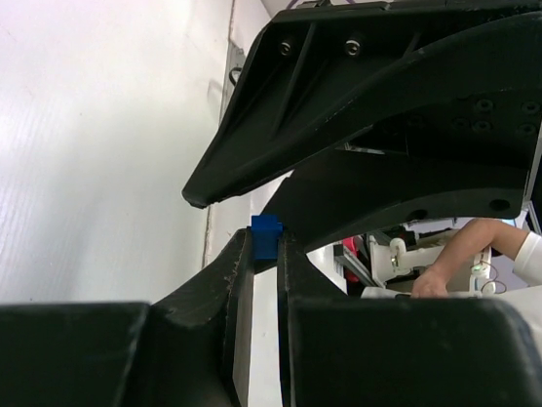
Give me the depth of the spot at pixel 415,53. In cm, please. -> The spot at pixel 415,53 sits about 11.1 cm away.
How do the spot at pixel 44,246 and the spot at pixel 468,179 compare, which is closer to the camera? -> The spot at pixel 468,179, by the look of it.
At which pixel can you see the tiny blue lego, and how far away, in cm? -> 265,233, 14.3 cm
